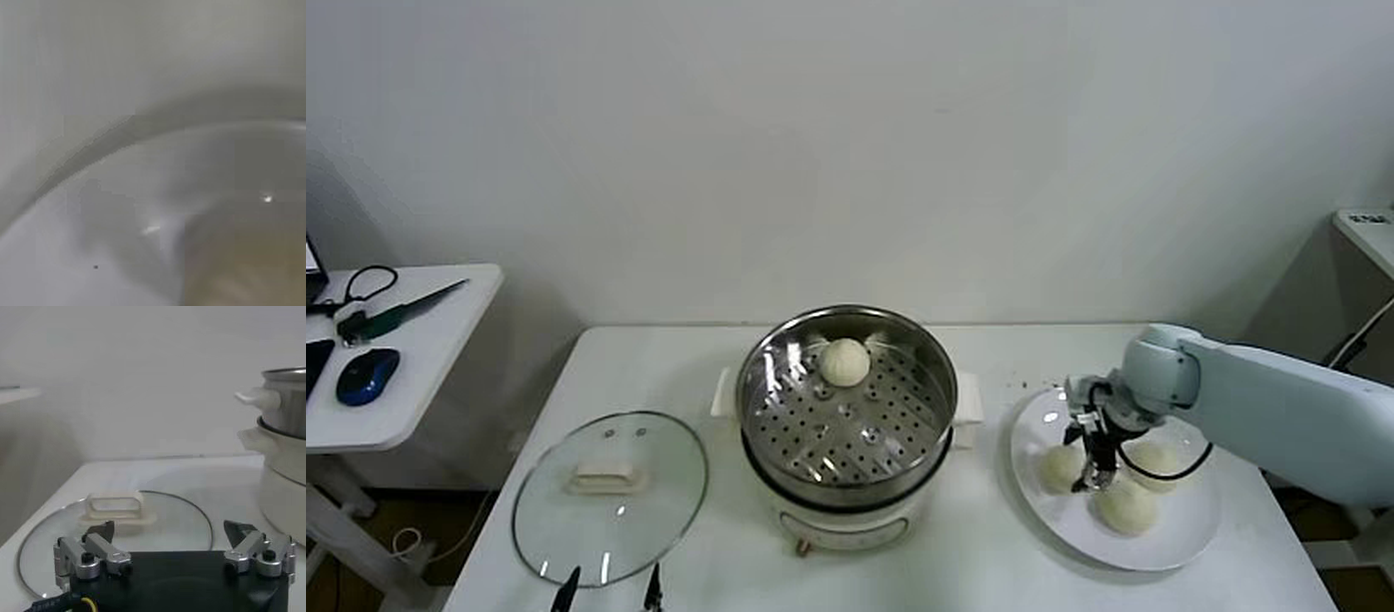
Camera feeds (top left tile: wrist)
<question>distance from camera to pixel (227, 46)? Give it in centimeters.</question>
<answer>Relative to the camera, pixel (227, 46) sits at a depth of 25.7 centimeters.</answer>
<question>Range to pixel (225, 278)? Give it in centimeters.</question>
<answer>In camera coordinates, pixel (225, 278) has a depth of 25.1 centimeters.</answer>
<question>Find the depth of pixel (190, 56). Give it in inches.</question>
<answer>From where the picture was taken, pixel (190, 56) is about 10.1 inches away.</answer>
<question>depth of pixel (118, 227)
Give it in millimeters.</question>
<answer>In this image, the depth of pixel (118, 227) is roughly 239 millimeters.</answer>
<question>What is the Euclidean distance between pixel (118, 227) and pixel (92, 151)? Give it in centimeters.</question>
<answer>As the crow flies, pixel (118, 227) to pixel (92, 151) is 4.0 centimeters.</answer>
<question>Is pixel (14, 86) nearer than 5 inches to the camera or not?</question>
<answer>nope</answer>
